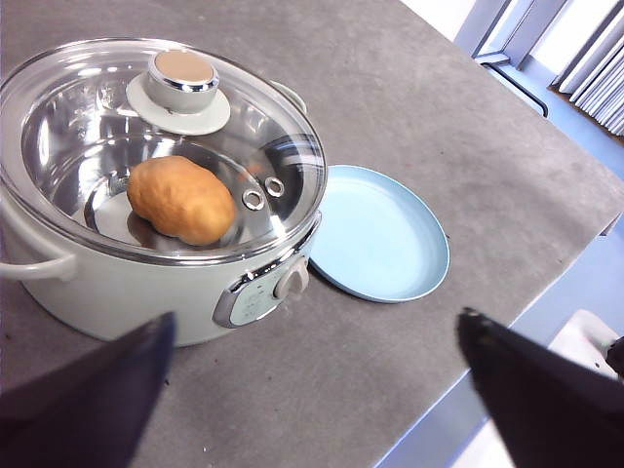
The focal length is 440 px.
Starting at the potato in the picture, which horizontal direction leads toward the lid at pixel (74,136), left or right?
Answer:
left
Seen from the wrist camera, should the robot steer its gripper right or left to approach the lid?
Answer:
left
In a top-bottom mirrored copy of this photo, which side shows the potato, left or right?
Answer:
left
